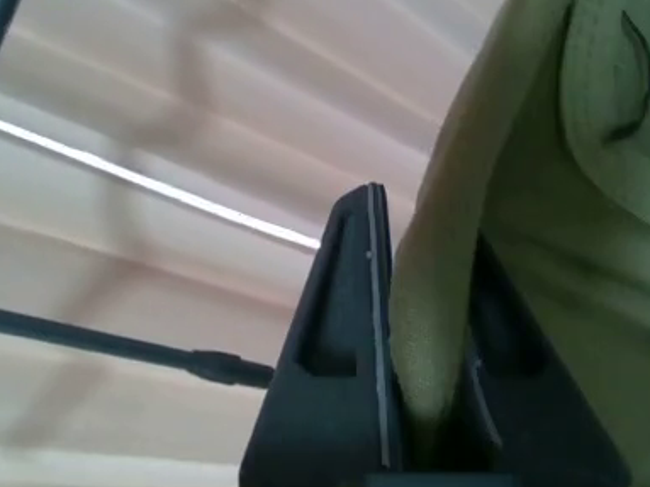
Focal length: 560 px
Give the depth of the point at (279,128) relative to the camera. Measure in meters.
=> 0.781 m
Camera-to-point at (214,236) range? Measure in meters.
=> 0.796 m
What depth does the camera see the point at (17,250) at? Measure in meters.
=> 0.686 m
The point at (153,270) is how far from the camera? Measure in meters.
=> 0.786 m
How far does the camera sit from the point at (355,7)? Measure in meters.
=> 0.774 m
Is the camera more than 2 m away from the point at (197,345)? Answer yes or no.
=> No
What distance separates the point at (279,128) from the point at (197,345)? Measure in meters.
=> 0.341 m
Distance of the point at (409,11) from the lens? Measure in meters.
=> 0.816 m
